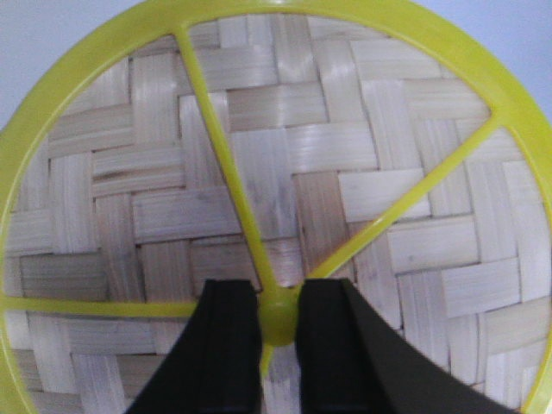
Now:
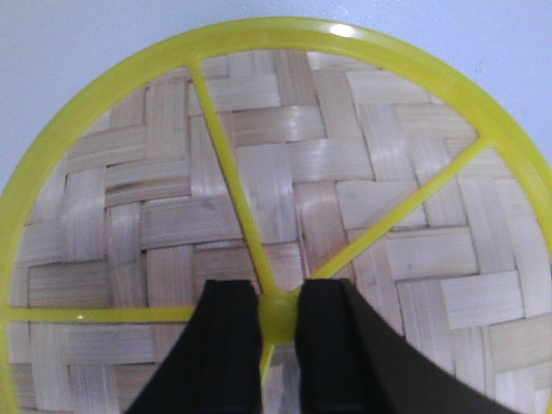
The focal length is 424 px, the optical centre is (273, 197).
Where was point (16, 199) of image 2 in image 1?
out of view
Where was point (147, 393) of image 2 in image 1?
on the gripper
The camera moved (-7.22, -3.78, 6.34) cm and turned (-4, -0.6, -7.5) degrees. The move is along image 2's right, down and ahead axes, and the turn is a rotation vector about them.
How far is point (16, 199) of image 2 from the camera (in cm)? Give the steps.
In image 1: out of view, so can't triangulate
Depth by eye ≈ 14.5 cm
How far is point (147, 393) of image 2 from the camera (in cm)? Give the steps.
In image 1: it moves with the camera, so can't triangulate
Depth by eye ≈ 7.2 cm
